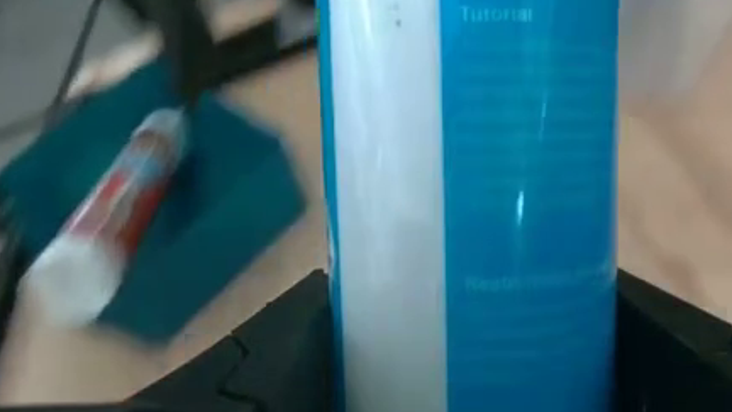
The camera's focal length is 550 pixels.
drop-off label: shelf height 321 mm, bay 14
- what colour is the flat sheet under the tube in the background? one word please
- teal
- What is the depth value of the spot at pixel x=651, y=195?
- 0.34 m
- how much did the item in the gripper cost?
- can't tell from the photo
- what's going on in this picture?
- a dark gripper is holding a shiny packaged item up close, with a blurry tube lying on a flat sheet on the table behind it.
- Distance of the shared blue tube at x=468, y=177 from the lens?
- 0.07 m
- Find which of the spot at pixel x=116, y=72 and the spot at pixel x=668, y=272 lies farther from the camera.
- the spot at pixel x=116, y=72
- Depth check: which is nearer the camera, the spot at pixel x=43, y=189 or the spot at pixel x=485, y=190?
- the spot at pixel x=485, y=190
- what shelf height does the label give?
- 321 mm
